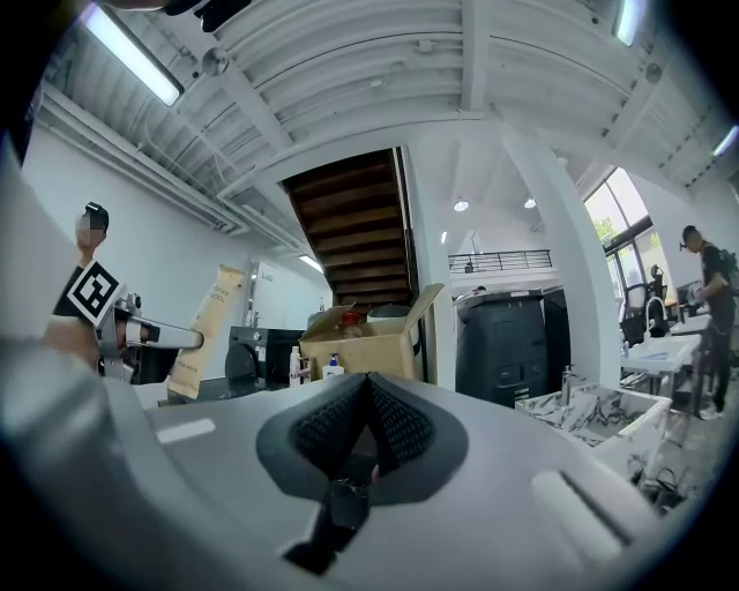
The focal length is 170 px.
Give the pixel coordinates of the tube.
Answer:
(206, 330)

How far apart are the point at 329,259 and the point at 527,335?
2356mm

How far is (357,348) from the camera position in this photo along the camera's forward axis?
726 millimetres

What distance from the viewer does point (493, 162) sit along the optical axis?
9.493 feet

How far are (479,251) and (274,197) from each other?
6.266 m

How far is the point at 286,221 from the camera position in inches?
95.40

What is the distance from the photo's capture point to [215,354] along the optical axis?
6.325 ft

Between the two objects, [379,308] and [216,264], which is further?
[216,264]

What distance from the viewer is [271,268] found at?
3012 millimetres

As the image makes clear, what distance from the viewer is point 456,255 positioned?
18.656 feet

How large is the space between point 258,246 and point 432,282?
3087 mm

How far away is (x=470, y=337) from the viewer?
38.51 inches

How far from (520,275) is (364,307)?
5642mm

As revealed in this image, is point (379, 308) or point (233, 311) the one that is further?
point (233, 311)

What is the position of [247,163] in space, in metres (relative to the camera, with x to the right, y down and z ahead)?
(-1.366, -1.419, 1.442)

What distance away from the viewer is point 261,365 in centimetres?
111.0

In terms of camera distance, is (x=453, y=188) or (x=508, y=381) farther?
(x=453, y=188)

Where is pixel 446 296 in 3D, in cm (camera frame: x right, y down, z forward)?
(41.7, 2.9, 91.7)
